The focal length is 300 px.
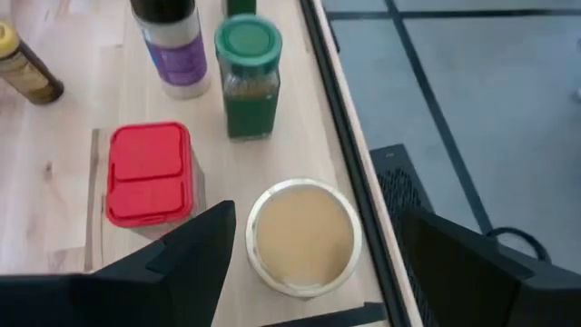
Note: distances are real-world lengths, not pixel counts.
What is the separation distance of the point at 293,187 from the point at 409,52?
1.86 m

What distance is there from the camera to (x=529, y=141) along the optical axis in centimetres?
158.7

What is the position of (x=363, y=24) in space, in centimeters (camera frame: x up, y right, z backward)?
(85.5, 43.7, -176.8)

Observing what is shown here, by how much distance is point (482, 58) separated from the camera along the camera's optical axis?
5.899 ft

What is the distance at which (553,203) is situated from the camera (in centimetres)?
144.6

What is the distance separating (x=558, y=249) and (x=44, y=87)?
75.34 inches

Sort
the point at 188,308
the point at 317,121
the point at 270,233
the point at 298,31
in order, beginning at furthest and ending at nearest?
the point at 298,31, the point at 317,121, the point at 270,233, the point at 188,308

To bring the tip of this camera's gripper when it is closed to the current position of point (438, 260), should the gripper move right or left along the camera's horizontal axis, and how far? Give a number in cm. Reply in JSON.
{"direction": "right", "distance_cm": 3.1}

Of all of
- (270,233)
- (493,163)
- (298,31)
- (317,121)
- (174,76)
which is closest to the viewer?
(270,233)

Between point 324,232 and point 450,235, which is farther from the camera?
point 324,232

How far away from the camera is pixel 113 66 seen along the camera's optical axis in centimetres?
46.4

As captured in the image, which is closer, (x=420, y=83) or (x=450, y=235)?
(x=450, y=235)

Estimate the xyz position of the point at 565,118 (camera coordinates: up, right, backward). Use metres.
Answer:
(0.278, 1.588, -1.687)

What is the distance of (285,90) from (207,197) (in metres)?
0.14

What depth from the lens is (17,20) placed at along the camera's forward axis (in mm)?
473

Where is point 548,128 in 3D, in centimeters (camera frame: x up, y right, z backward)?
(21.4, 145.2, -164.0)

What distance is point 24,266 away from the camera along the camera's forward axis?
34.4 cm

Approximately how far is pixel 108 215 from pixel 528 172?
6.198ft

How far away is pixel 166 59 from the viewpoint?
241 millimetres

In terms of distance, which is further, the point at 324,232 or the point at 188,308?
the point at 324,232

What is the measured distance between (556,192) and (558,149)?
276 millimetres

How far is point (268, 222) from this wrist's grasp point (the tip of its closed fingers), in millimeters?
43

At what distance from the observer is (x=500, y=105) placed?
166.2 centimetres

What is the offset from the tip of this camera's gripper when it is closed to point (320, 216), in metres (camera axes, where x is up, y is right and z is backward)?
(-0.007, 0.004, -0.040)

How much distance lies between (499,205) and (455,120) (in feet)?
1.59

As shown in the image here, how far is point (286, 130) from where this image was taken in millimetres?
293

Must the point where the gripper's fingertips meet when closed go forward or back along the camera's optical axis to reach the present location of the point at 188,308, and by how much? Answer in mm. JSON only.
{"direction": "back", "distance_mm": 40}
